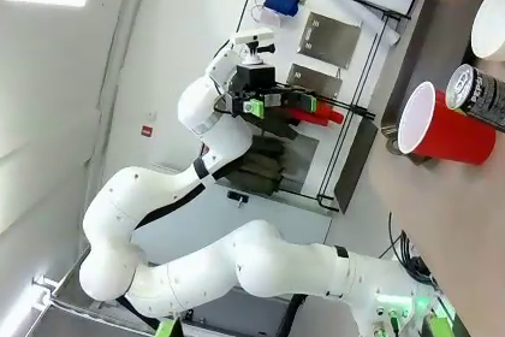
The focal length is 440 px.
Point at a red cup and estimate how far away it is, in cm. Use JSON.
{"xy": [437, 131], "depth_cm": 50.4}
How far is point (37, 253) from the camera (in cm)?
289.7
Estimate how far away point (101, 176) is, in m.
4.027
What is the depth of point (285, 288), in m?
0.850
